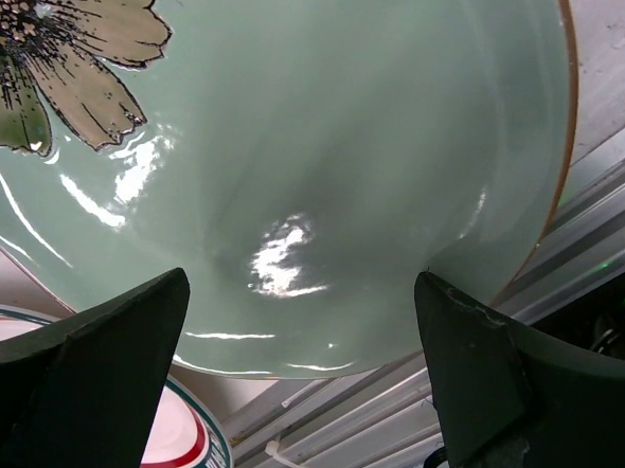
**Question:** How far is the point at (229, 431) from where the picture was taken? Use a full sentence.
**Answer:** The camera sees the point at (229, 431) at a depth of 0.265 m.

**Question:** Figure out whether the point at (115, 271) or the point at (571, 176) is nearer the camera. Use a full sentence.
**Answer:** Of the point at (571, 176) and the point at (115, 271), the lower depth value goes to the point at (571, 176).

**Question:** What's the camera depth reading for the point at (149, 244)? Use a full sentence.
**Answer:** Relative to the camera, the point at (149, 244) sits at a depth of 0.168 m.

